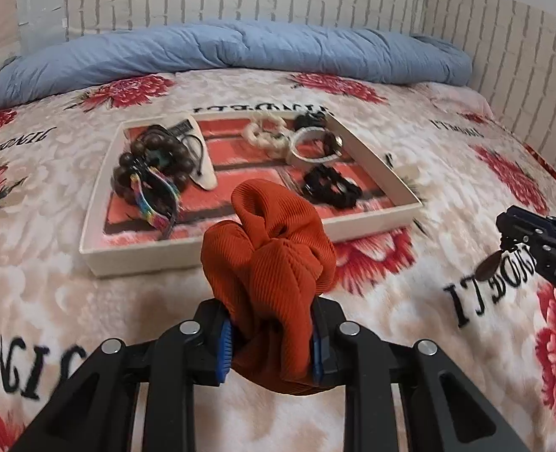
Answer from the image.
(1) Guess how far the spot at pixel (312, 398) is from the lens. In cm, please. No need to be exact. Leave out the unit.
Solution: 15
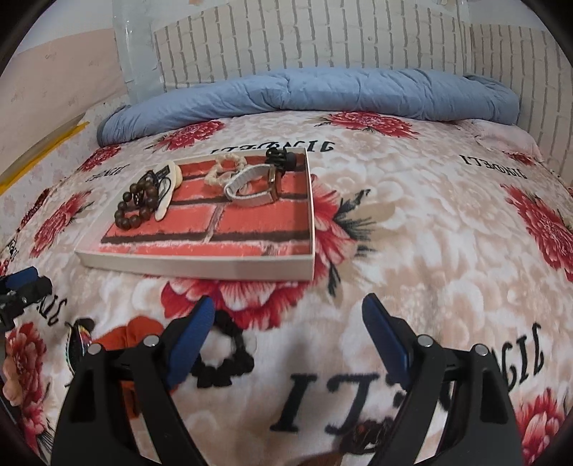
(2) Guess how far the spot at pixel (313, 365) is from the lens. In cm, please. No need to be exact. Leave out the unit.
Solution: 14
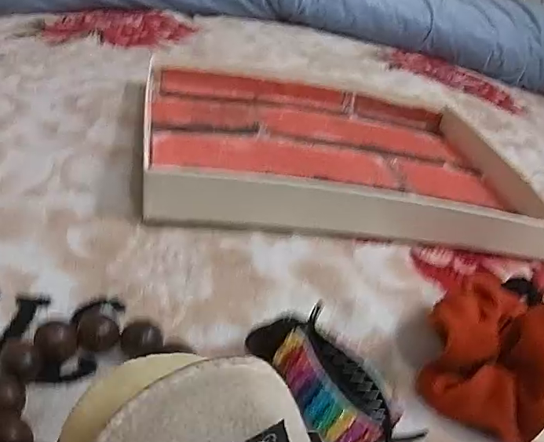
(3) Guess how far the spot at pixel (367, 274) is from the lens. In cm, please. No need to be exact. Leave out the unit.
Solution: 29
